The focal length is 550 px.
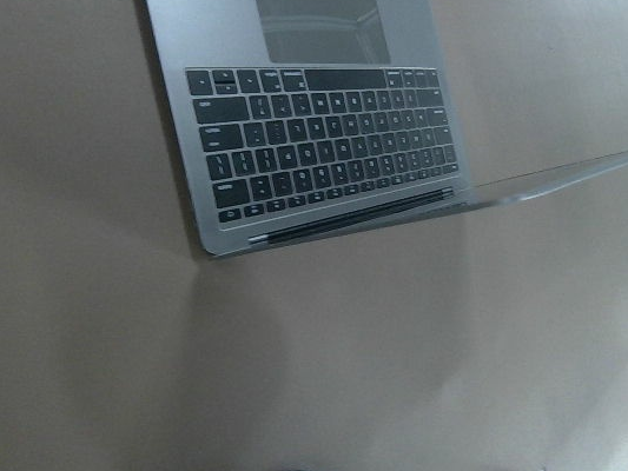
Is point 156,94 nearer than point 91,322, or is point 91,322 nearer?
point 91,322

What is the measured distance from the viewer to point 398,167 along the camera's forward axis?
0.467 meters

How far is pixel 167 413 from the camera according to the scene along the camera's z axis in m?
0.318

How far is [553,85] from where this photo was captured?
712 mm

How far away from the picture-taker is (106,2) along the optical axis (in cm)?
32.4

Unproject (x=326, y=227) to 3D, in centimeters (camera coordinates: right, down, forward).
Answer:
(1.0, -0.6, 40.6)

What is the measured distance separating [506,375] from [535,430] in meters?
0.078

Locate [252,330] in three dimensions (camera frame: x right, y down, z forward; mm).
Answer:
(-40, 62, 363)

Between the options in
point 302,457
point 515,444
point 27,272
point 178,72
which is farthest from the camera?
point 515,444

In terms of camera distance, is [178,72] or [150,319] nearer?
[150,319]

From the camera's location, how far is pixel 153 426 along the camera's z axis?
0.312 m

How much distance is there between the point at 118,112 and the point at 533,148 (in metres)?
0.503

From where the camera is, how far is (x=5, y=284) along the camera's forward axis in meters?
0.272

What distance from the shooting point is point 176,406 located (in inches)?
12.67

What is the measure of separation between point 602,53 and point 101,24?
79.7cm

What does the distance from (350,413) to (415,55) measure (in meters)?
0.321

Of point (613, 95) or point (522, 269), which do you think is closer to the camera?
point (522, 269)

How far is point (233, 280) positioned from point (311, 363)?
86 mm

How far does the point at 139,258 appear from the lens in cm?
31.8

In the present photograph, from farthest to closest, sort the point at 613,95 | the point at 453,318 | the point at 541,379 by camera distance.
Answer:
the point at 613,95
the point at 541,379
the point at 453,318

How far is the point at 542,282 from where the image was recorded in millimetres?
623

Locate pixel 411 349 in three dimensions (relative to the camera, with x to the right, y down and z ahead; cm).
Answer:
(8.2, 9.5, 46.2)

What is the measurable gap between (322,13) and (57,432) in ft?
1.123
